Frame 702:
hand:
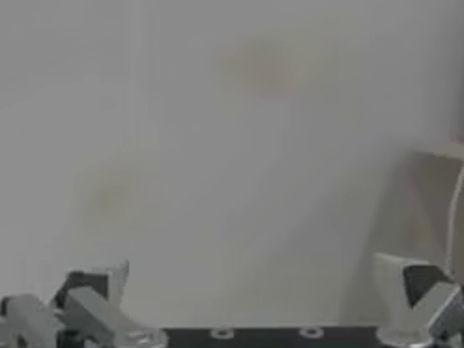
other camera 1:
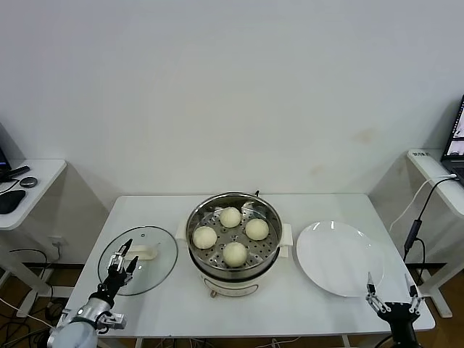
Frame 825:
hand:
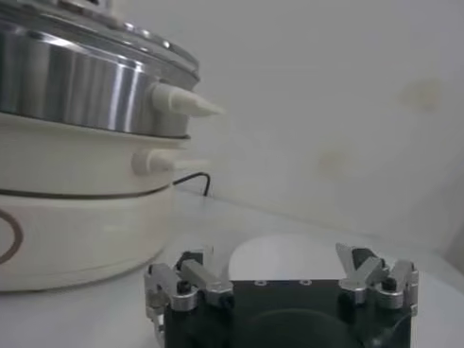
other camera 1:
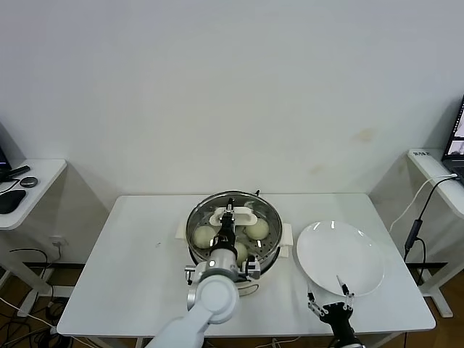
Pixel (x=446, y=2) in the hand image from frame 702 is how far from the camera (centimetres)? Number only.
74.8
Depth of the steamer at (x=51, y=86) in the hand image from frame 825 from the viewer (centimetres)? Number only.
24.6
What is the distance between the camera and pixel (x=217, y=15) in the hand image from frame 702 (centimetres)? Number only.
70.3
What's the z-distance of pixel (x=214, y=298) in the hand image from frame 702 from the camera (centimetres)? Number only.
74.9
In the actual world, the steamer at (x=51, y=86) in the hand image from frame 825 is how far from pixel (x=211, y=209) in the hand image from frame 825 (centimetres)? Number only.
42.4
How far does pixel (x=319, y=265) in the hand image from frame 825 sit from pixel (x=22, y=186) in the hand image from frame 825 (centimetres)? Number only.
35.6
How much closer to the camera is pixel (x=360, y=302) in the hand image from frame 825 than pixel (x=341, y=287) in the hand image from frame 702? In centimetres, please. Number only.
65.2
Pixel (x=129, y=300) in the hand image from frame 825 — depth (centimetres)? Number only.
29.9
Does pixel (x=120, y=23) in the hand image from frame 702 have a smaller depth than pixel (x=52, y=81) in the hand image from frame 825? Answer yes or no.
no
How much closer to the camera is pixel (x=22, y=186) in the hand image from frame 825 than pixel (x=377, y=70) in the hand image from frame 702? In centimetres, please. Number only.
49.0
